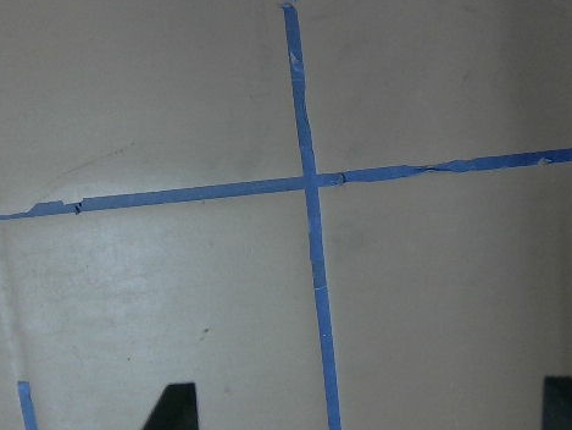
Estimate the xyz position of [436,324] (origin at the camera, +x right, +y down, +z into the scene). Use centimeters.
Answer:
(11.9, 8.7, 44.8)

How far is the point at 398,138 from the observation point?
0.42 meters

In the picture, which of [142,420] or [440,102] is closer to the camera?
[440,102]

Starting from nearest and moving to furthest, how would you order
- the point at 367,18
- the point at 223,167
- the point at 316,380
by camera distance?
the point at 367,18 → the point at 223,167 → the point at 316,380

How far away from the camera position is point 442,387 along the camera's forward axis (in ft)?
1.50

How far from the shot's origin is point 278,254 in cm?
44.6

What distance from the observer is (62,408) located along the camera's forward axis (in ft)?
1.58

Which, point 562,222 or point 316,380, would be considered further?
point 316,380

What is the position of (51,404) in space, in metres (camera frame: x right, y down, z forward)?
(-0.190, 0.154, 0.483)

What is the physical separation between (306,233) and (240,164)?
0.07 m

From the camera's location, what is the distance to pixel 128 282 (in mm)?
458

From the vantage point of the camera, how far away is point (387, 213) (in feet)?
1.42

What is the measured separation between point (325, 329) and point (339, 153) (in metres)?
0.14

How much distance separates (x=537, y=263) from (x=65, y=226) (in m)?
0.37

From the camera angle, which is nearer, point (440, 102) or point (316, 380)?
point (440, 102)

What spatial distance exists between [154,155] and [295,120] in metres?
0.11

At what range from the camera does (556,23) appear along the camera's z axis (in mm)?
398

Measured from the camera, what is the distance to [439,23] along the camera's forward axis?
40.4 cm

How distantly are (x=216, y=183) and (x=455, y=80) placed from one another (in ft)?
0.65

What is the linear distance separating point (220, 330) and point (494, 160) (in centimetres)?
25.2

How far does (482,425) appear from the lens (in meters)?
0.46

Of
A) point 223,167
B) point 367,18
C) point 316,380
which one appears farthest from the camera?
point 316,380

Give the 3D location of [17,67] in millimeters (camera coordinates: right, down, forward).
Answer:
(-200, -110, 432)
